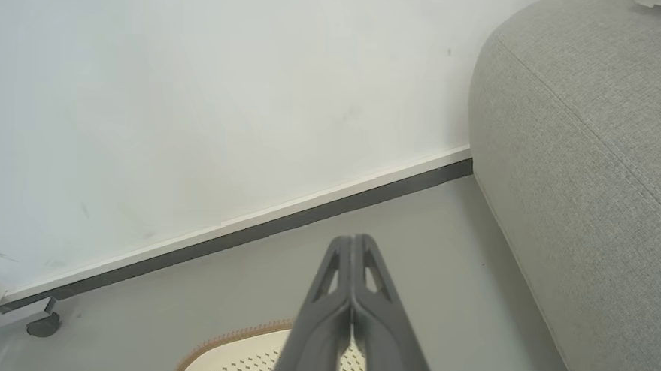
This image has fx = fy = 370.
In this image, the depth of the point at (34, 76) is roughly 0.617 m.
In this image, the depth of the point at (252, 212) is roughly 0.779 m.
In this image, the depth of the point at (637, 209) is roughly 0.214 m.
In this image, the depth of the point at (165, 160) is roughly 0.705 m.
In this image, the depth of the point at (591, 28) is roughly 0.330 m.
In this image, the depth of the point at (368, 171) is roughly 0.721 m.
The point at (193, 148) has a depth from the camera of 0.691 m.
